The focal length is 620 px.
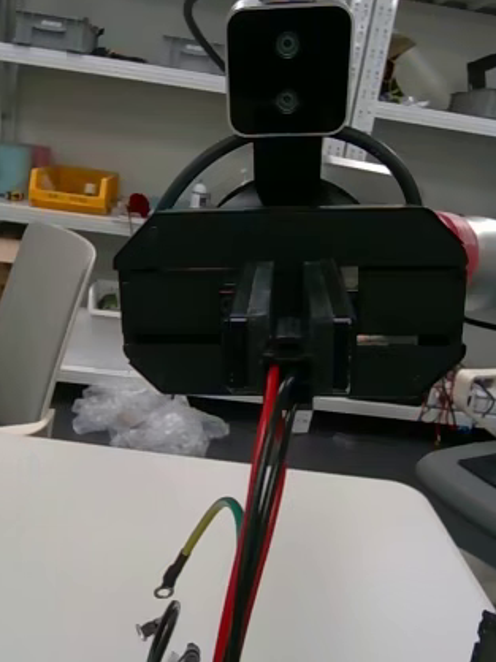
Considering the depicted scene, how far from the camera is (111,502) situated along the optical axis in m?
0.792

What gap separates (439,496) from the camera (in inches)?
60.83

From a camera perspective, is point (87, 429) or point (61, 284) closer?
point (61, 284)

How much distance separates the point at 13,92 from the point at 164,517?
7.531ft

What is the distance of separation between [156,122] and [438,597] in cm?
232.8

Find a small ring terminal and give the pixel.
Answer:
(164,583)

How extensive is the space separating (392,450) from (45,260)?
1975 mm

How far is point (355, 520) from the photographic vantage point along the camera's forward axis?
85.4 centimetres

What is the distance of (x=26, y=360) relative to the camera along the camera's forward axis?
1.167m

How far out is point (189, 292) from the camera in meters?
0.217

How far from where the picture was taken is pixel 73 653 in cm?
55.6

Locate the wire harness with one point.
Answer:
(252, 525)

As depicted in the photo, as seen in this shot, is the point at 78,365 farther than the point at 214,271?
Yes

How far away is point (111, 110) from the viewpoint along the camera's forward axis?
2.603 meters

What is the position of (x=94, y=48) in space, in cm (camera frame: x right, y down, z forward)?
(-54.9, -100.8, 221.6)

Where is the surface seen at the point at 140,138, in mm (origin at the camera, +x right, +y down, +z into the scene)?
(-459, -816, 2645)

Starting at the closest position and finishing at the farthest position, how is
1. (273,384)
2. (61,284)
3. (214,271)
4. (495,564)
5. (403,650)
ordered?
(273,384) → (214,271) → (403,650) → (61,284) → (495,564)

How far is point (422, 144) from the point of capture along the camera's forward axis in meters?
2.764

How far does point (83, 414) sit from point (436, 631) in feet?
6.674
